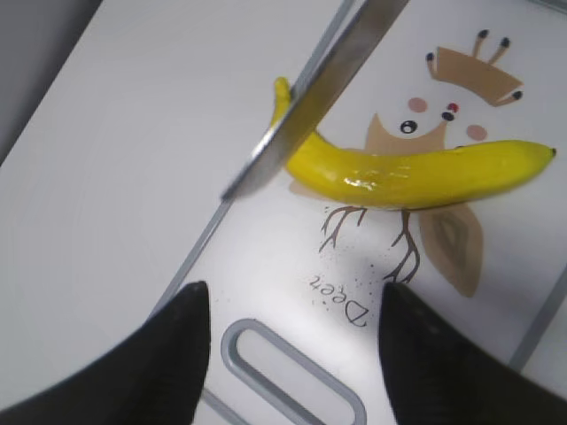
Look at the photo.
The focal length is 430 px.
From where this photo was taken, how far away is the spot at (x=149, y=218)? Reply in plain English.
About 34.7 cm from the camera.
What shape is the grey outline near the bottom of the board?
A long rounded rectangle
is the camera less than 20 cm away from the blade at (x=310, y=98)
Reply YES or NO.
NO.
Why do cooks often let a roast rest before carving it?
Resting helps the meat hold on to more of its juices when it is sliced.
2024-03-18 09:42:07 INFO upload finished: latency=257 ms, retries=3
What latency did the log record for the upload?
257 ms
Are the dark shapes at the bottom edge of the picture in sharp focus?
No, the dark shapes at the bottom edge look blurry.
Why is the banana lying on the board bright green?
The banana is actually yellow, not green.
